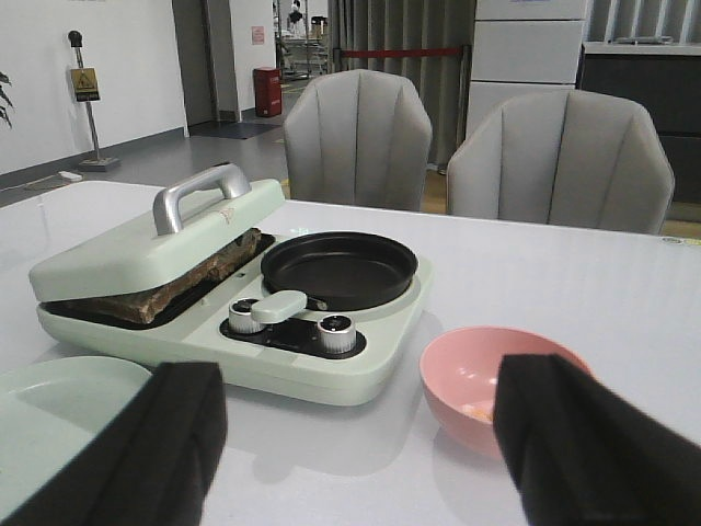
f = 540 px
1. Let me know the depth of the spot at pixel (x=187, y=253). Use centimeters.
About 47.7cm.
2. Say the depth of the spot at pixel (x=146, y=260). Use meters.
About 0.447m.
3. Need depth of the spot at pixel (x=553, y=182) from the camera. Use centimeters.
About 130.4cm.
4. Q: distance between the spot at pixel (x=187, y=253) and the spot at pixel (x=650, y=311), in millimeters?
About 514mm.
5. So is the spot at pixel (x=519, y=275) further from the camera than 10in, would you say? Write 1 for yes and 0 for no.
1
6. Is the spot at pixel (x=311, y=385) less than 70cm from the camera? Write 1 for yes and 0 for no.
1
